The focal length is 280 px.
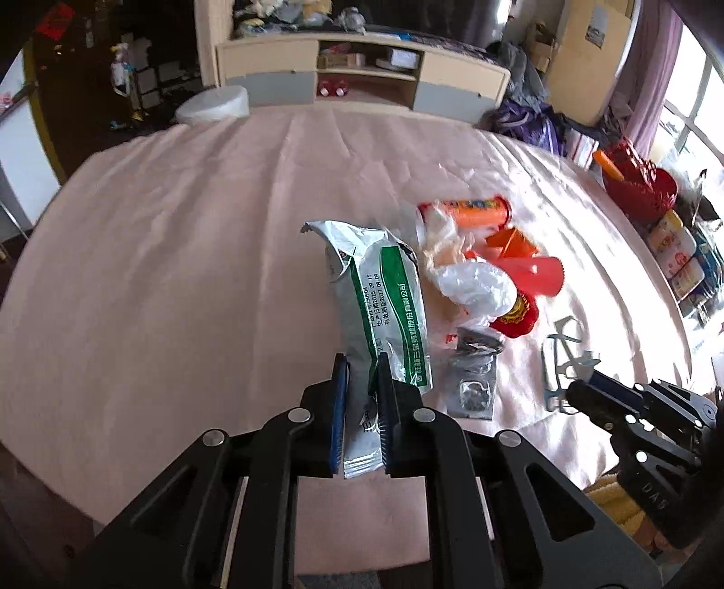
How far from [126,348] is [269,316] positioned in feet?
0.377

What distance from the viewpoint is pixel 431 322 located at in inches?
7.32

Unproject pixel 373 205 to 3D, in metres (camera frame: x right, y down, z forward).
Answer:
(0.010, -0.079, 0.246)

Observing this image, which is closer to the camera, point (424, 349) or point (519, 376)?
point (424, 349)

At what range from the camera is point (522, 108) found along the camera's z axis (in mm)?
1130

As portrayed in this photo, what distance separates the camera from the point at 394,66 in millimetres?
1042

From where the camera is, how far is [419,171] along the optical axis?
29.0 centimetres

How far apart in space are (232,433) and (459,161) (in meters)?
0.373

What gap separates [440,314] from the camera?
0.190 meters

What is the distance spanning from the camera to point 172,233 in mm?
202

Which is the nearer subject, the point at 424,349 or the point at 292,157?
the point at 424,349

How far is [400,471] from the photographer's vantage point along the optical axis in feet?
0.205

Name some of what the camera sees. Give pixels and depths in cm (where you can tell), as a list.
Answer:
- low cabinet (362, 76)
- red basket (640, 189)
- green-and-white foil packet (388, 290): 13.9 cm

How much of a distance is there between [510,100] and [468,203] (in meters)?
1.519

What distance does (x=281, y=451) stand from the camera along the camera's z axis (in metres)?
0.061

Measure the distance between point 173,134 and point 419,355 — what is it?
46.8cm

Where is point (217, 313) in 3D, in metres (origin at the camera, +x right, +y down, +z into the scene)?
(-0.097, 0.015, 0.168)

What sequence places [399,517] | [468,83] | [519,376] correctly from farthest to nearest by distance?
[468,83] → [519,376] → [399,517]
